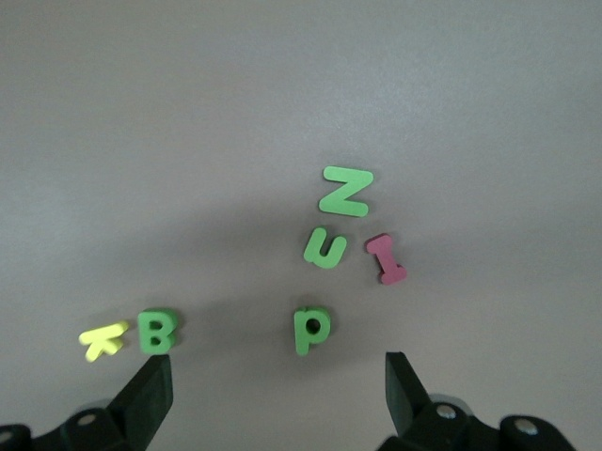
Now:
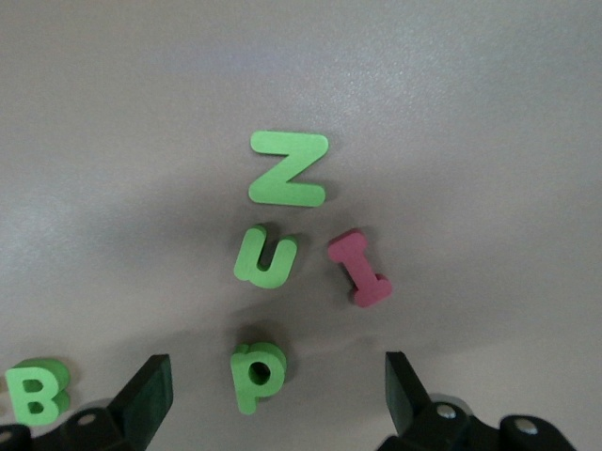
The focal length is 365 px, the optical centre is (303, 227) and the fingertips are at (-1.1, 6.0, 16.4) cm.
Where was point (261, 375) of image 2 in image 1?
[313, 329]
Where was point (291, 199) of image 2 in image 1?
[345, 211]
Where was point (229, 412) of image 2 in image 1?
[287, 354]
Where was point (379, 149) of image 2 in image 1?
[404, 183]
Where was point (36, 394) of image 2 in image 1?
[157, 331]
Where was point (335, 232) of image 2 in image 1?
[372, 234]
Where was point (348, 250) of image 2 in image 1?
[380, 246]
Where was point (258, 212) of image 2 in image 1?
[323, 218]
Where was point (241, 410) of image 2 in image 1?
[298, 352]
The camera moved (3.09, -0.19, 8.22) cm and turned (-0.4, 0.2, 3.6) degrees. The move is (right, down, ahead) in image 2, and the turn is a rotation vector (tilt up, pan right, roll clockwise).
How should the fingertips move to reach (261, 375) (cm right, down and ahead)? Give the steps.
In image 1: (313, 329)
Lens distortion: small
Without the rotation = (313, 329) rotated by (0.4, -0.2, -3.6) degrees = (318, 325)
Disparity in x = 318 - 261 = 57 px
Pixels from centre = 318 - 303 = 15 px
Depth = (focal length * move right - pixels from centre * move ahead) / disparity = (365 * 3.09 - 15 * 8.22) / 57 = (1127.85 - 123.3) / 57 = 1004.55 / 57 = 17.6 cm
Right of the camera = (x - centre x) * depth / focal length = (261 - 303) * 17.6 / 365 = -2.0 cm
Down from the camera = (y - centre y) * depth / focal length = (375 - 227) * 17.6 / 365 = 7.1 cm
From the fingertips = (right, down, depth) - fingertips = (-2.0, 7.1, 17.6) - (-1.1, 6.0, 16.4) = (-0.9, 1.1, 1.2) cm
Is that point where the fingertips would close? maybe
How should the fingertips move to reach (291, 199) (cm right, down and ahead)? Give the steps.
In image 1: (345, 211)
Lens distortion: small
Without the rotation = (345, 211) rotated by (0.4, -0.2, -3.6) degrees = (343, 206)
Disparity in x = 343 - 291 = 52 px
Pixels from centre = 343 - 303 = 40 px
Depth = (focal length * move right - pixels from centre * move ahead) / disparity = (365 * 3.09 - 40 * 8.22) / 52 = (1127.85 - 328.8) / 52 = 799.05 / 52 = 15.4 cm
Right of the camera = (x - centre x) * depth / focal length = (291 - 303) * 15.4 / 365 = -0.5 cm
Down from the camera = (y - centre y) * depth / focal length = (199 - 227) * 15.4 / 365 = -1.2 cm
From the fingertips = (right, down, depth) - fingertips = (-0.5, -1.2, 15.4) - (-1.1, 6.0, 16.4) = (0.6, -7.2, -1.0) cm
Is that point where the fingertips would close? no
